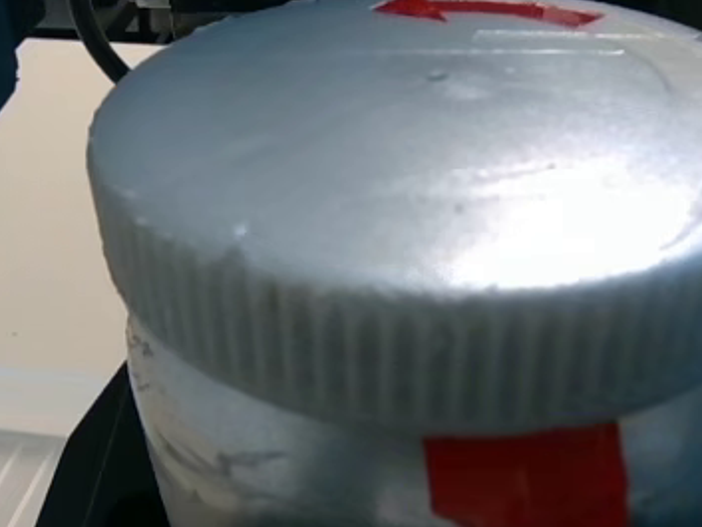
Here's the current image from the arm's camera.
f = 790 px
[request] Depth to the bottle at (x=460, y=205), please.
A. 14.5 centimetres B. 5.5 centimetres C. 23.5 centimetres D. 8.9 centimetres
[reply] B
[request] What's the spatial distance between the surface at (x=693, y=154) and the bottle at (x=460, y=205)?
[reply] 1.9 centimetres
[request] Let me know the depth of the surface at (x=693, y=154).
A. 4.1 centimetres B. 5.9 centimetres
[reply] B
[request] What's the depth of the surface at (x=104, y=193) in this frame?
A. 1.9 centimetres B. 3.4 centimetres C. 11.1 centimetres D. 6.1 centimetres
[reply] D
